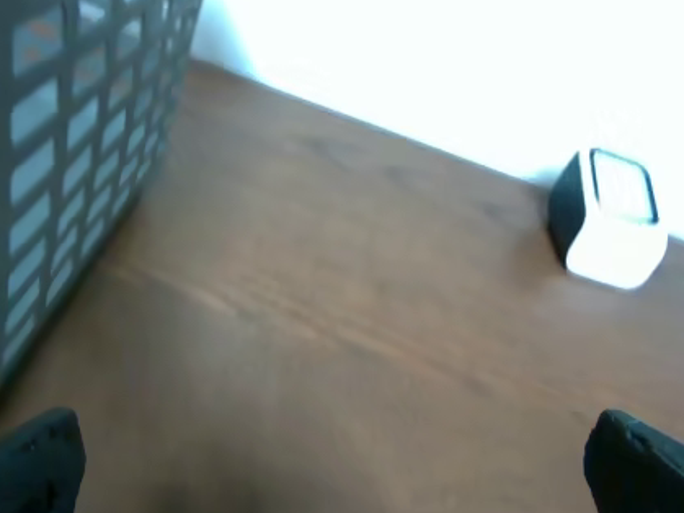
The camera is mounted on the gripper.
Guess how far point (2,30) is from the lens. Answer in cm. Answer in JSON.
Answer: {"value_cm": 12.6}
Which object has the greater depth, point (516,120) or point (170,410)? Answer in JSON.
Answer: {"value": "point (516,120)"}
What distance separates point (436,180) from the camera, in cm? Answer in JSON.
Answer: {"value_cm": 57.1}
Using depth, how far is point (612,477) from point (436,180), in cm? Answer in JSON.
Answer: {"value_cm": 50.1}
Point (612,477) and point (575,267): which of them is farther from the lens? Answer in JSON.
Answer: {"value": "point (575,267)"}
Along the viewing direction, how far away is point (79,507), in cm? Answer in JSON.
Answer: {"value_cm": 23.2}
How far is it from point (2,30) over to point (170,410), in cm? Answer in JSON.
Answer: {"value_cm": 20.6}
